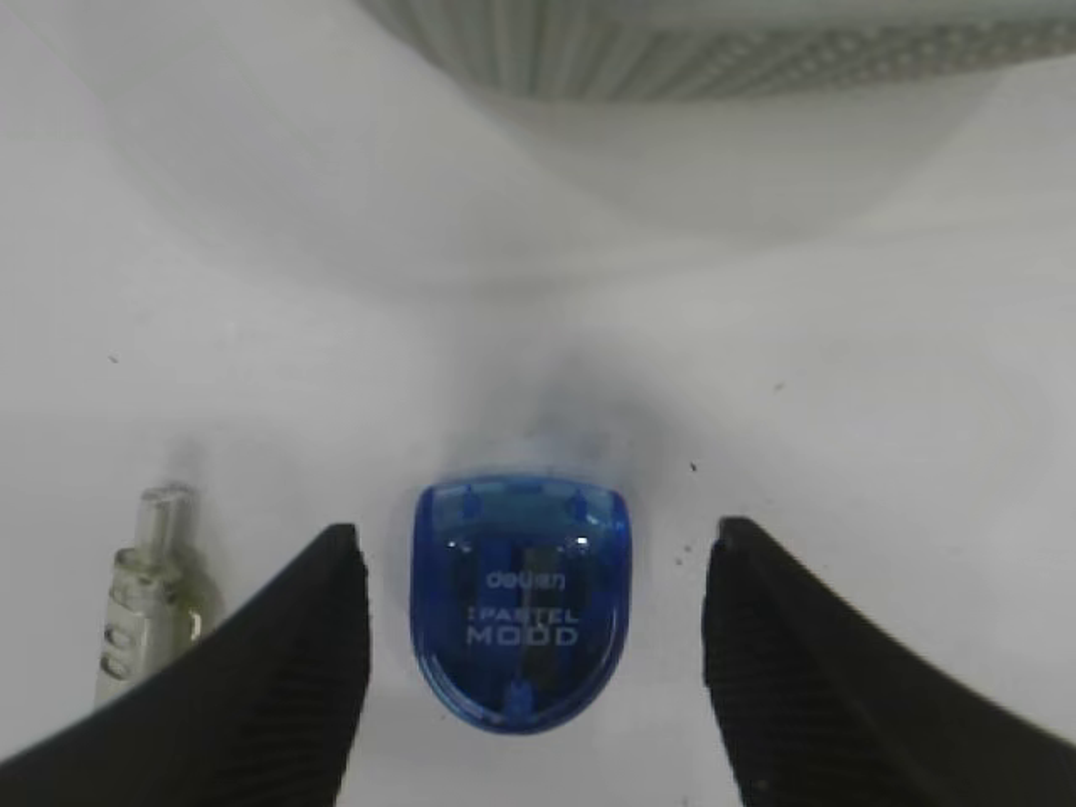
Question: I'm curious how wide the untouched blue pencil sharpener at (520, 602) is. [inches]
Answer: 1.4 in.

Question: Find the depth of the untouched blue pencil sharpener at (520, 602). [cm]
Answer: 13.4 cm.

